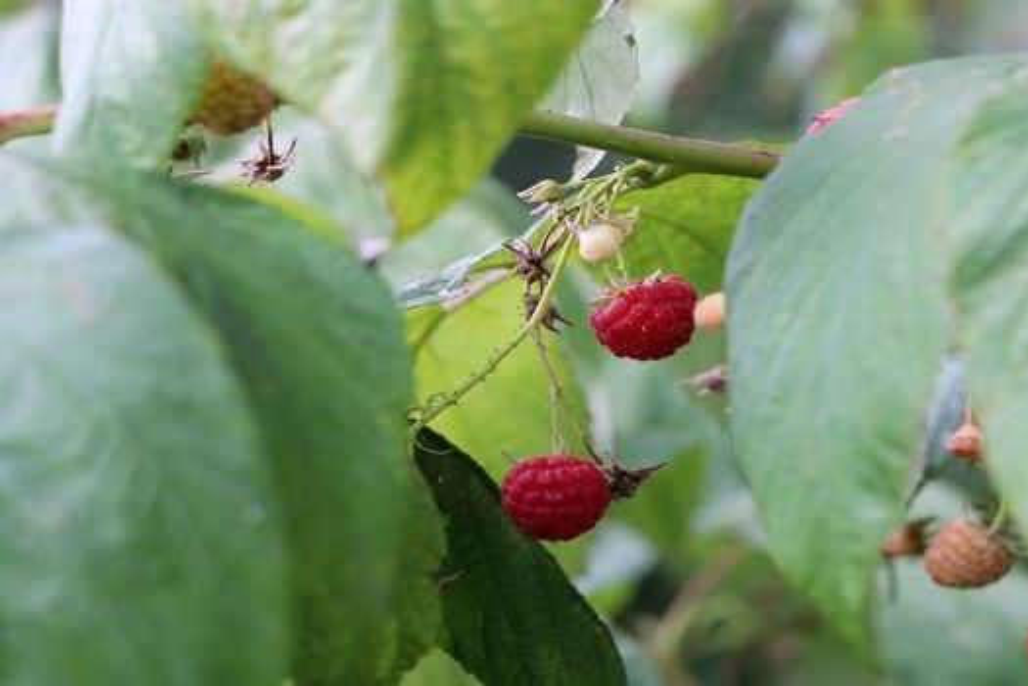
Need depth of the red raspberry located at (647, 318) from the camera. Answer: That's 49.5cm.
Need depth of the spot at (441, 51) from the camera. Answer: That's 37.3cm.
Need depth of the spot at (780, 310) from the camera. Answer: That's 38.6cm.
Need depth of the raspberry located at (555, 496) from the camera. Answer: That's 49.2cm.
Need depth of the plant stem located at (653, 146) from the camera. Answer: That's 46.9cm.
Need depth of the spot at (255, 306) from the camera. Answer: That's 36.0cm.
